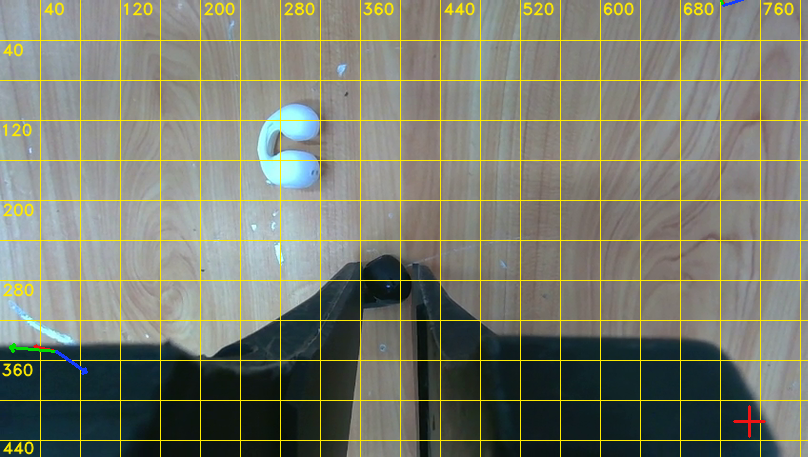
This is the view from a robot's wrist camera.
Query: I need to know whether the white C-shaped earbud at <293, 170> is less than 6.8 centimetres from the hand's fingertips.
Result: Yes
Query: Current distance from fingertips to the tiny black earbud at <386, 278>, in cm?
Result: 0.3
